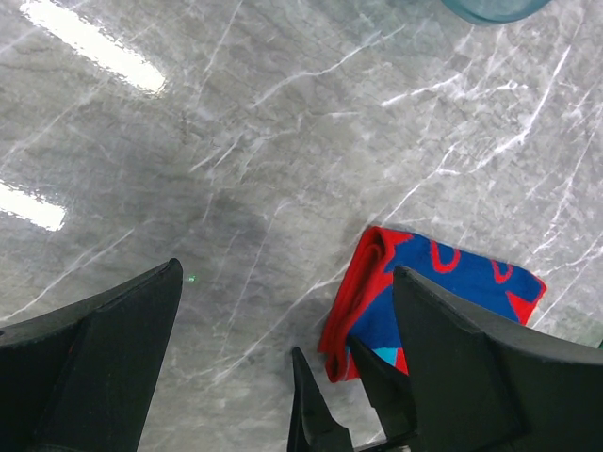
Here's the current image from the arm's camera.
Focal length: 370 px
the towel seen at (x=503, y=287) range from camera ... 0.383m
required lateral move for the towel seen at (x=503, y=287) ... right
